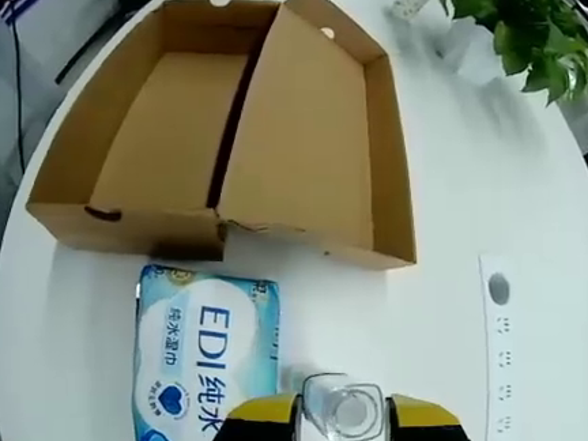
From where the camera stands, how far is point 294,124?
221 mm

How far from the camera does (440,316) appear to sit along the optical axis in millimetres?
247

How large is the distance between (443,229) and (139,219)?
291 mm

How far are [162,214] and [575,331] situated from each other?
0.571 m

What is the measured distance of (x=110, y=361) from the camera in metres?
0.183

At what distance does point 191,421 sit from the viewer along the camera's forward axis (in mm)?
124

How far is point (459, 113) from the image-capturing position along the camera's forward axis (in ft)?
1.293

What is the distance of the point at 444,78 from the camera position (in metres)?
0.434

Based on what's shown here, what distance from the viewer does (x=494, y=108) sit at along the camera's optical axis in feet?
1.457

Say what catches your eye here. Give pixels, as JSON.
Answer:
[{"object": "clear cup", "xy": [343, 407]}]

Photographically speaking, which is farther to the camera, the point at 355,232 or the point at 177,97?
the point at 177,97

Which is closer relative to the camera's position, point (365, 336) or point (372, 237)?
point (365, 336)

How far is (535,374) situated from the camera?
23.4 cm

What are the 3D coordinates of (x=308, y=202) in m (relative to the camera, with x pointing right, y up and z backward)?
(0.010, 0.013, -0.211)

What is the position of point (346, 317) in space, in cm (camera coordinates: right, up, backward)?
(4.4, -8.3, -23.2)

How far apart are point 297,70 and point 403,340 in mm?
271

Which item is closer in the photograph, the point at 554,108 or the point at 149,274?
the point at 149,274

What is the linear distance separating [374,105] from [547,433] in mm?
519
